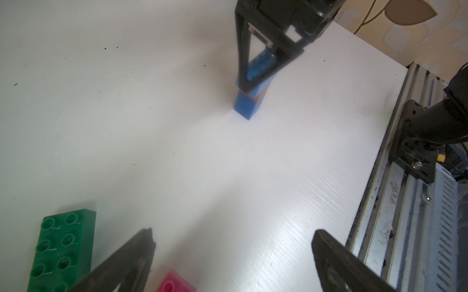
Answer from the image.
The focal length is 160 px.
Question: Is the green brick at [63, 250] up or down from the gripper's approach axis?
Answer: down

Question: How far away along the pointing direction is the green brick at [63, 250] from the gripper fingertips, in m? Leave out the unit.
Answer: 0.023

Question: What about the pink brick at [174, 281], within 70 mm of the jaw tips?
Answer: no

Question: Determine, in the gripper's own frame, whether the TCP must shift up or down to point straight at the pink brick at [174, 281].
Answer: down

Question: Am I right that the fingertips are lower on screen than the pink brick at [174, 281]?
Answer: no

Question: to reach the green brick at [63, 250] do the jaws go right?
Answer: no

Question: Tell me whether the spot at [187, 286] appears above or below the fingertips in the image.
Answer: below

